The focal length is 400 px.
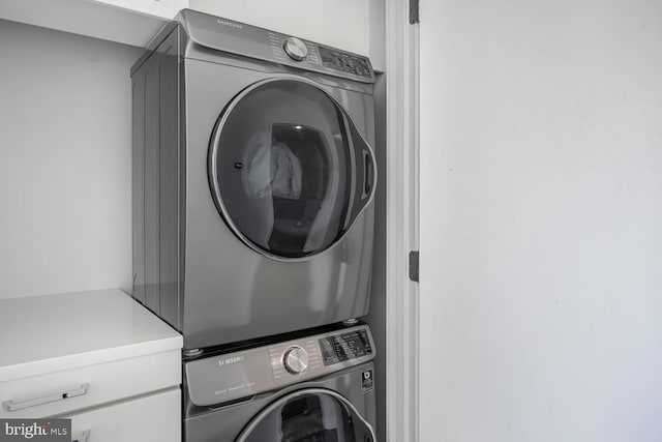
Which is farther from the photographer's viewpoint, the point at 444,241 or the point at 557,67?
the point at 444,241

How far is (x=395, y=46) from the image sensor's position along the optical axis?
1.55 metres

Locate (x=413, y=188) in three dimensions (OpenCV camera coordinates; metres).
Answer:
(0.31, -0.12, 1.49)

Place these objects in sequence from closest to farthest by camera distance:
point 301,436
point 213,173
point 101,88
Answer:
point 213,173, point 301,436, point 101,88

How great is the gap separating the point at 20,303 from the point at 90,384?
25.3 inches

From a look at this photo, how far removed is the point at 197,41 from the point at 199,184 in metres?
0.38

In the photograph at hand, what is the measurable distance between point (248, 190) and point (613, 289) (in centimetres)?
107

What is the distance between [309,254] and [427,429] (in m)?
0.79

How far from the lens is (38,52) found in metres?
1.42

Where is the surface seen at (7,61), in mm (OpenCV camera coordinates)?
(-1109, -546, 1377)

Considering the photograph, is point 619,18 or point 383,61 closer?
point 619,18

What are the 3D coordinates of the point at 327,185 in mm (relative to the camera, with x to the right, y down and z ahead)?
(-12, -115, 1315)

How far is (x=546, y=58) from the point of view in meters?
1.13

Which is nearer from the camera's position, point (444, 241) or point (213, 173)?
point (213, 173)

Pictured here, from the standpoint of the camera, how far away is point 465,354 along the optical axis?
133 centimetres

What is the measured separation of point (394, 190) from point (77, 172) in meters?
1.20

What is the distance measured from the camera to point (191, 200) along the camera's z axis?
107cm

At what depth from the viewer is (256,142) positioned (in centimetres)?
116

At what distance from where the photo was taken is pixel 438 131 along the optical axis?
1.42 meters

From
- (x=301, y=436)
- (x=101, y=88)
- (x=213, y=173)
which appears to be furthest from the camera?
(x=101, y=88)

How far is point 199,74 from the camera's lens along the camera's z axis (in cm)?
107

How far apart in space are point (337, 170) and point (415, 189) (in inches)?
12.9

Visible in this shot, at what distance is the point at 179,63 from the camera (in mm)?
1081
